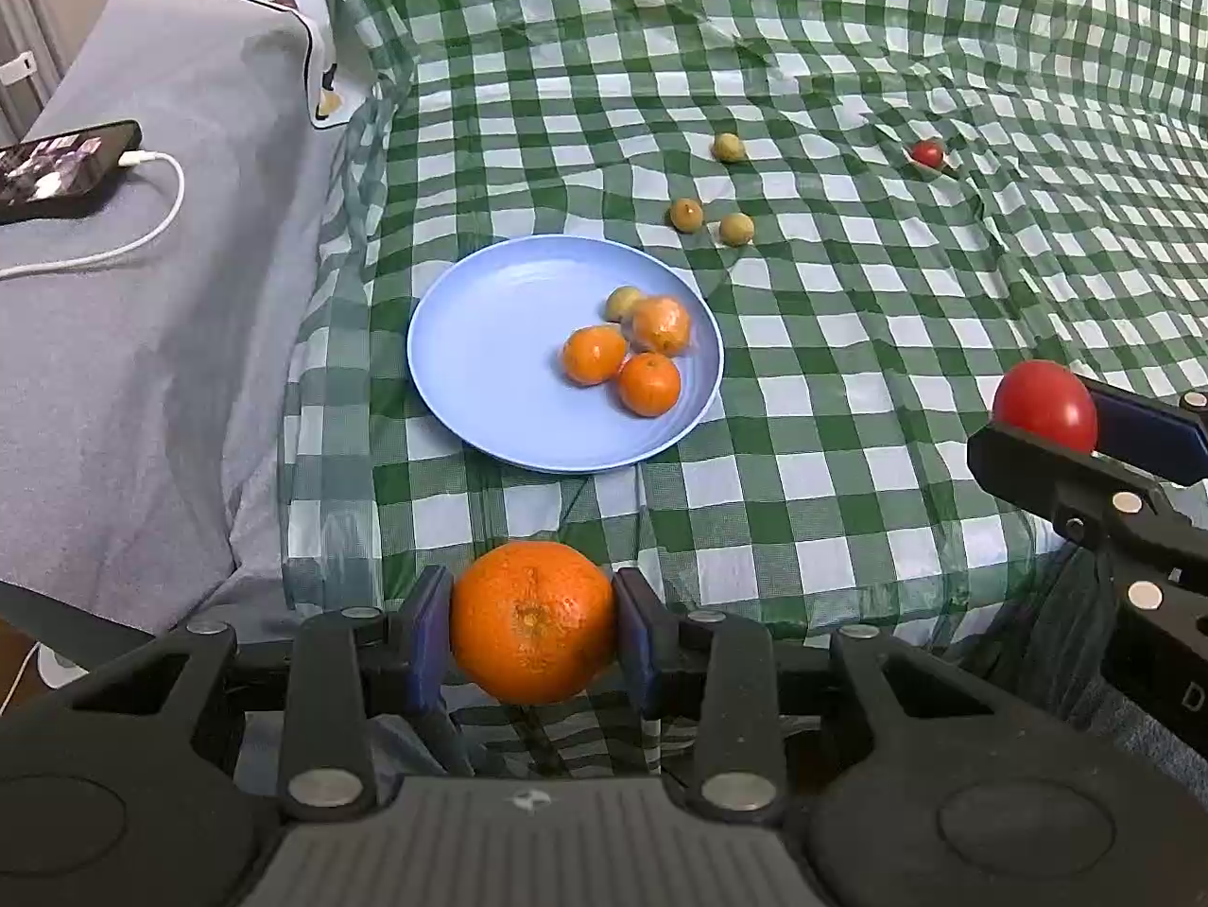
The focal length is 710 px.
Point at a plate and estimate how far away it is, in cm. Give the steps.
Position in the image: (500, 388)
Opposite edges: (407, 332), (721, 377)
Size in pixels = sqrt((721 - 407)**2 + (377 - 332)**2) = 317 px
Real size ~ 19.8 cm
Depth = focal length * real size / size in pixels = 710 * 19.8 / 317 = 44.3 cm
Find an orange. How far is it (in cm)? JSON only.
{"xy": [533, 619], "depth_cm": 12.8}
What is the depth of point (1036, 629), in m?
0.350
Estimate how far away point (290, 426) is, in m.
0.392
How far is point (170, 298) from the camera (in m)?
0.340
